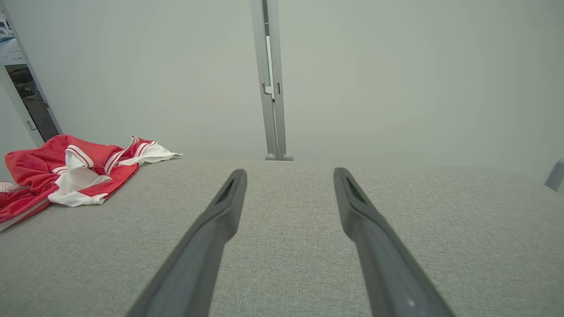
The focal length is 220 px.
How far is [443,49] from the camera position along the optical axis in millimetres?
600

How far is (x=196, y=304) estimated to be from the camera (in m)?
0.058

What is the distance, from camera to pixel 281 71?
2.340ft

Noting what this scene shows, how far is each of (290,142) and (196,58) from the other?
1.437ft

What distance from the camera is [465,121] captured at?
67.1cm

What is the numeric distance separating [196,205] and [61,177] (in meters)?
0.280

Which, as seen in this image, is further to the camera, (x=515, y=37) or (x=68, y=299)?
(x=515, y=37)

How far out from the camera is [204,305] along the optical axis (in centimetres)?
6.2

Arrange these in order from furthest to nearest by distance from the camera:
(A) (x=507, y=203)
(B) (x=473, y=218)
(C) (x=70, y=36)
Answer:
(C) (x=70, y=36), (A) (x=507, y=203), (B) (x=473, y=218)

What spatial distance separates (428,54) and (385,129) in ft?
0.801

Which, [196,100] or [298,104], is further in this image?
[196,100]

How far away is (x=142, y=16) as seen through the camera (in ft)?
2.345

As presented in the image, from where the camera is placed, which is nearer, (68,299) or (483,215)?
(68,299)

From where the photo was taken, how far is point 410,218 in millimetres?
297

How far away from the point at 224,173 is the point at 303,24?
1.659 feet

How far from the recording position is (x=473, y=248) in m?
0.247

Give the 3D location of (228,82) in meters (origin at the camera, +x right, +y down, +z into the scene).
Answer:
(-0.189, -0.266, 0.762)

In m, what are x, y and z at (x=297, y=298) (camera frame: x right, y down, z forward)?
(0.015, 0.137, 0.212)

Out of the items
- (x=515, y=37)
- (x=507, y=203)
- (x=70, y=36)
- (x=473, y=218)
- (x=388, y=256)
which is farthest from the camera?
(x=70, y=36)

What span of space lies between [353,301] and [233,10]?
2.554ft

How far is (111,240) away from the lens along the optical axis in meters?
0.297

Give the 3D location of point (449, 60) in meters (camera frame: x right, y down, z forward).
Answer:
(0.482, -0.282, 0.610)

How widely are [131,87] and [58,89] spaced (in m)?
0.394
